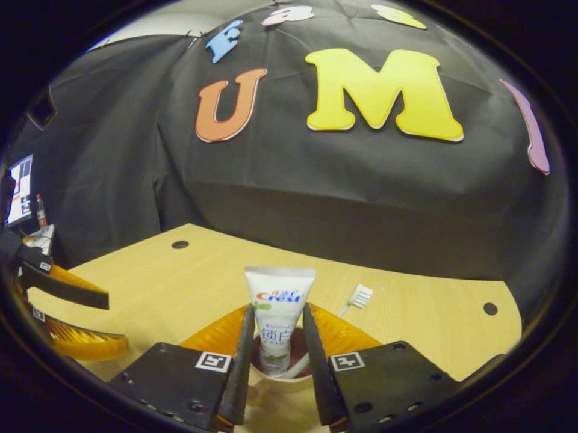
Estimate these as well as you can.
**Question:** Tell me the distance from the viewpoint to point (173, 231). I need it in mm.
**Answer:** 648 millimetres.

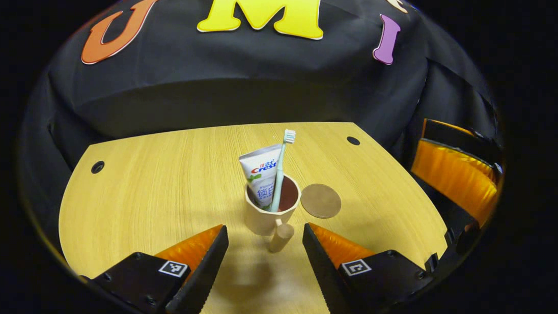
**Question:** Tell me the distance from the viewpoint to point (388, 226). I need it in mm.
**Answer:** 296 millimetres.

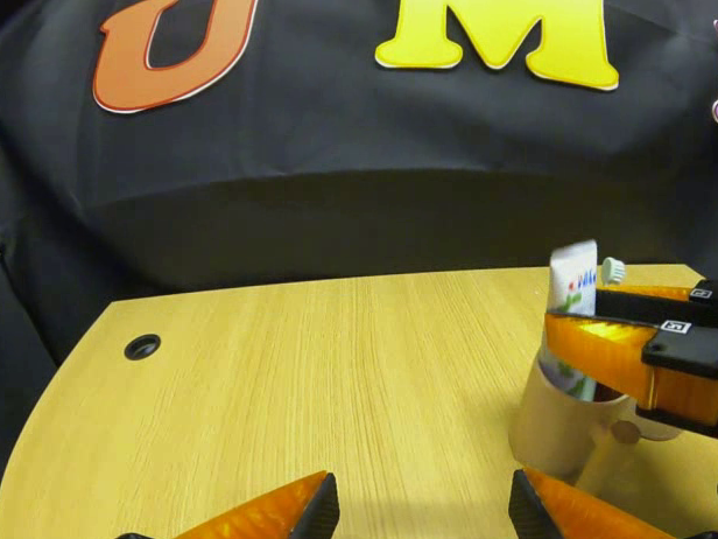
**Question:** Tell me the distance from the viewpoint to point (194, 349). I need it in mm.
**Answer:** 429 millimetres.

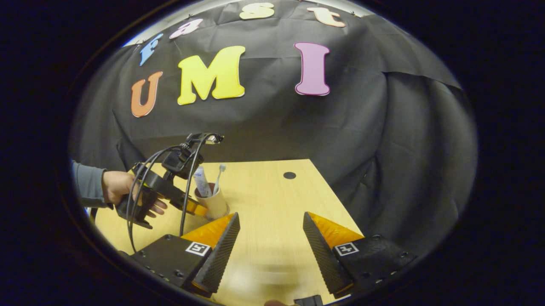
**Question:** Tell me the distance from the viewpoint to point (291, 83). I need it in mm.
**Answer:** 530 millimetres.

